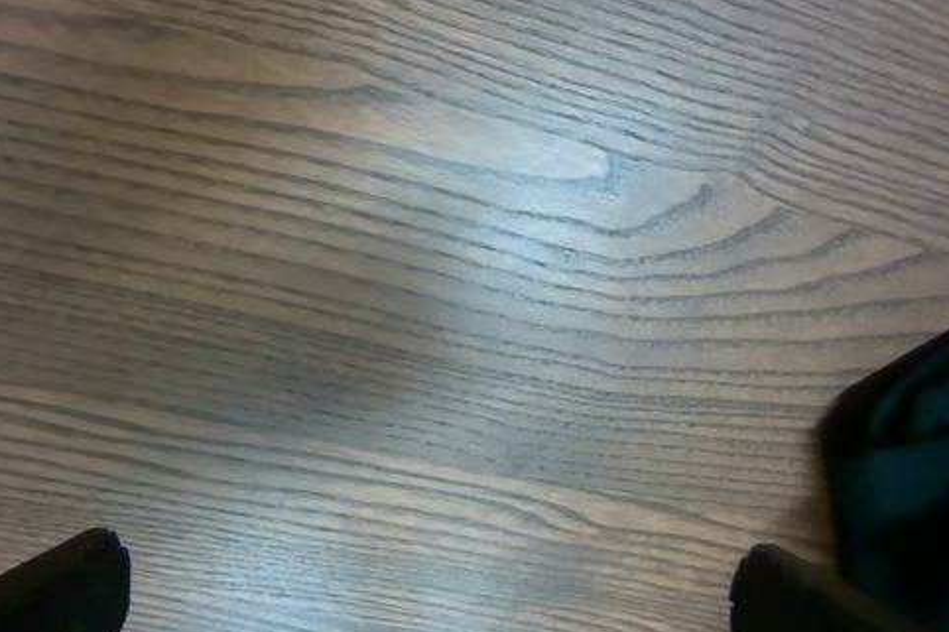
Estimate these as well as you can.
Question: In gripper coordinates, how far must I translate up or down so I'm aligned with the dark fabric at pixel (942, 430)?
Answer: Move 6.8 cm down.

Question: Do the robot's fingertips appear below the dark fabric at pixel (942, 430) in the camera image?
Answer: Yes.

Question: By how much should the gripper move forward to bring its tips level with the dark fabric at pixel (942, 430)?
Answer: Something like 13.6 cm.

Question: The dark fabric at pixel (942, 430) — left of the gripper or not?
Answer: No

